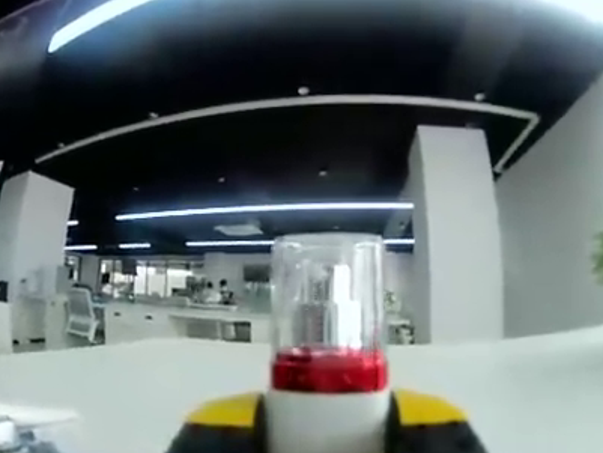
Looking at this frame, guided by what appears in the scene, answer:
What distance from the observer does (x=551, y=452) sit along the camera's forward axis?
18.2cm

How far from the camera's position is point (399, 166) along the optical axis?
3.621 meters

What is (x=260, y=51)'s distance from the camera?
7.129 ft

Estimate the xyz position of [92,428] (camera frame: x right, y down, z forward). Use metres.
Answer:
(-0.234, 0.208, 0.236)

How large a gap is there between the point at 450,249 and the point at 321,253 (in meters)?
2.994

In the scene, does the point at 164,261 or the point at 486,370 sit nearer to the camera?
the point at 486,370

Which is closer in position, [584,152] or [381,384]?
[381,384]

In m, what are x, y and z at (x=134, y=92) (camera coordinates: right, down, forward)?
(-1.566, -1.285, 2.497)

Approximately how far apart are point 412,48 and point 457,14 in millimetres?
474

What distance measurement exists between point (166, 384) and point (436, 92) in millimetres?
2772

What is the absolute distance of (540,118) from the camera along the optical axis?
228.2 centimetres

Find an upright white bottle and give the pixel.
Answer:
(327, 399)

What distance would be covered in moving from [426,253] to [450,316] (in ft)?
2.107

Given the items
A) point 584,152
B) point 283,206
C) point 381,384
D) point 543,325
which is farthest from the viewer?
point 283,206

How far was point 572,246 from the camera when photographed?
2025mm

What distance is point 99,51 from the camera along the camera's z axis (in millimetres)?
1940

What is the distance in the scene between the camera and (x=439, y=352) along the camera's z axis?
2.562ft

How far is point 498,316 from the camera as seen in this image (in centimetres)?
254.9
